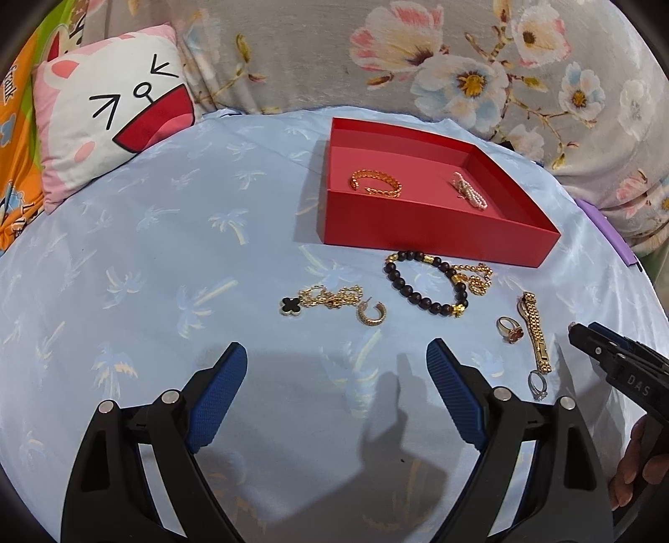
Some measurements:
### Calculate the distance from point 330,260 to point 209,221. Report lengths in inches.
4.7 inches

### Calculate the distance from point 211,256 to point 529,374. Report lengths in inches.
10.1 inches

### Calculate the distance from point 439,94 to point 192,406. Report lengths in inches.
24.1 inches

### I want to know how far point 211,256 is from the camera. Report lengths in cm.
18.3 centimetres

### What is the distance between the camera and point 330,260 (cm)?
19.3 centimetres

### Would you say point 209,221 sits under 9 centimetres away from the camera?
No

